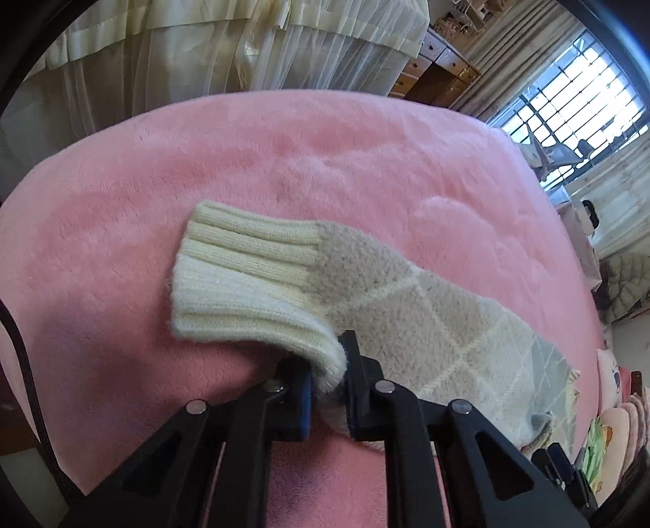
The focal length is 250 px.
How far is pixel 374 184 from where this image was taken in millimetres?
170

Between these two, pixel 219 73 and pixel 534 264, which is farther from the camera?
pixel 219 73

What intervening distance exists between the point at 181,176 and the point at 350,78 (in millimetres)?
1017

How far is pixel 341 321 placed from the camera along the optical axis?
11.4cm

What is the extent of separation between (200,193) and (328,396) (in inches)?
4.37

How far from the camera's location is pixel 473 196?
260 mm

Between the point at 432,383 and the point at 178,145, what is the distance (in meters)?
0.199

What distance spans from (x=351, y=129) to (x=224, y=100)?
0.339 ft

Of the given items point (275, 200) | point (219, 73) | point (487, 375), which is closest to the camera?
point (275, 200)

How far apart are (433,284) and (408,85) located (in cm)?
161.5

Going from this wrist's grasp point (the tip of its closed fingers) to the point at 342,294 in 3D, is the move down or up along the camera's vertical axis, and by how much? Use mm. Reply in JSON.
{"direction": "up", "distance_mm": 26}

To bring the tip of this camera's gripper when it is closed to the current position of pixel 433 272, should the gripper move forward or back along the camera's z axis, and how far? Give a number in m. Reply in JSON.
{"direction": "forward", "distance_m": 0.038}

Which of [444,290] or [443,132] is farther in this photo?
[443,132]

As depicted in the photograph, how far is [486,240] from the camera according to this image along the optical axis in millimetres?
239

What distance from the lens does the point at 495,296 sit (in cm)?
20.8

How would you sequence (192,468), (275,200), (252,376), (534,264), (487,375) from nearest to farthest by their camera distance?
(192,468), (252,376), (275,200), (487,375), (534,264)

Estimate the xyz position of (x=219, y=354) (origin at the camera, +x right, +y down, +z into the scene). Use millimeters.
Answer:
(-42, 31, 91)

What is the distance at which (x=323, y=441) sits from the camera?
0.098 metres

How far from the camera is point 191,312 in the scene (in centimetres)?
8.0

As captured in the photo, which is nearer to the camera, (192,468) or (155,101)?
(192,468)

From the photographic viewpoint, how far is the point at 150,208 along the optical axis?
0.095m

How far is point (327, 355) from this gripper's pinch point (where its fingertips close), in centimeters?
4.2

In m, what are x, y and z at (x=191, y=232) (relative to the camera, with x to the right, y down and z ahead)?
(-0.058, -0.019, 0.097)

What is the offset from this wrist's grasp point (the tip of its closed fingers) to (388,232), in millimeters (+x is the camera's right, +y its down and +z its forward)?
(43, -64, 29)

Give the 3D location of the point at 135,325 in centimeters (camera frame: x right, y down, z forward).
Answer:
(-7.7, 2.0, 7.9)

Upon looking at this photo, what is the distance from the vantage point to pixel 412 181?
19.6 cm

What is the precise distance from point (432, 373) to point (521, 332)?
0.541 feet
